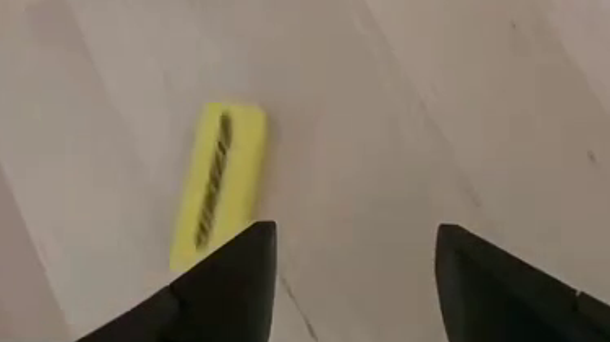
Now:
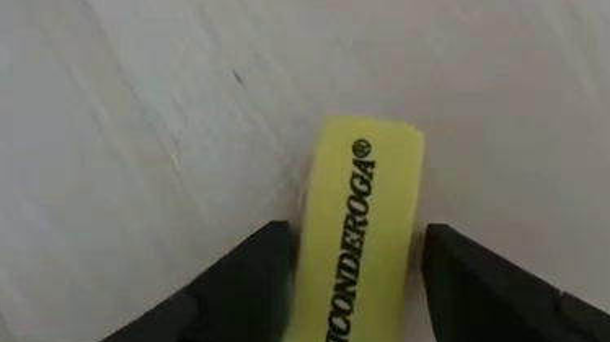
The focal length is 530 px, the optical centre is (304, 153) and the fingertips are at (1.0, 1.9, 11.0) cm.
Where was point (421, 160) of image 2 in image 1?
[265, 130]
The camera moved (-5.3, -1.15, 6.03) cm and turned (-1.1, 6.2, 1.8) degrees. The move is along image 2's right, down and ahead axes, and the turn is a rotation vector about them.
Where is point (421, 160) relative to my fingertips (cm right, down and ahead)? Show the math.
Match in image 1: (265, 130)
Lens distortion: small
With the camera's turn undone = (265, 130) rotated by (1.1, -6.2, -1.8) degrees = (206, 122)
Shift in x = 206 - 421 = -215 px
Pixels from centre = 206 - 304 = -98 px
Depth = (focal length * move right - pixels from centre * move ahead) / shift = (530 * (-5.3) - (-98) * 6.03) / (-215) = (-2809 - (-590.94)) / (-215) = -2218.06 / (-215) = 10.3 cm
Right of the camera = (x - centre x) * depth / focal length = (421 - 304) * 10.3 / 530 = 2.3 cm
Down from the camera = (y - centre y) * depth / focal length = (160 - 153) * 10.3 / 530 = 0.1 cm
Offset = (right, down, depth) - fingertips = (2.3, 0.1, 10.3) - (1.0, 1.9, 11.0) = (1.3, -1.8, -0.7) cm
Would closing now pinch that exact spot? no
